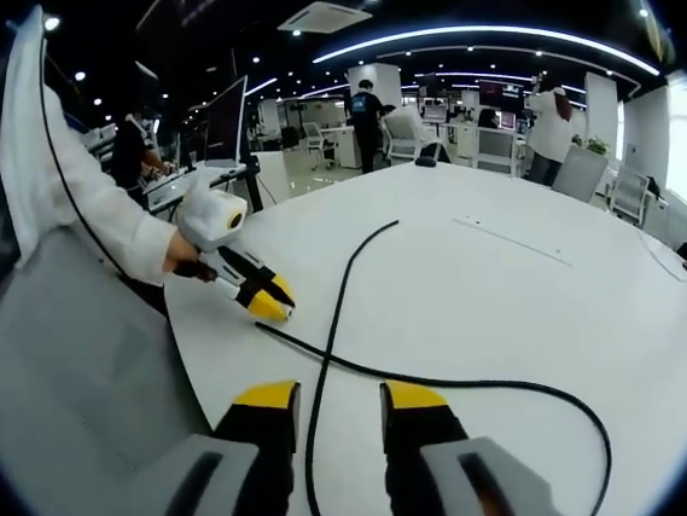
I need to know which is nearer the camera, the spot at pixel <359, 480> or the spot at pixel <405, 59>. the spot at pixel <359, 480>
Work out how far the spot at pixel <242, 92> is from the spot at pixel <336, 396>. 665 millimeters
How far into the scene is the spot at pixel <336, 396>, counting from the camera? 222 millimeters
What's the depth of the spot at pixel <138, 259> in this frame? 242 millimeters
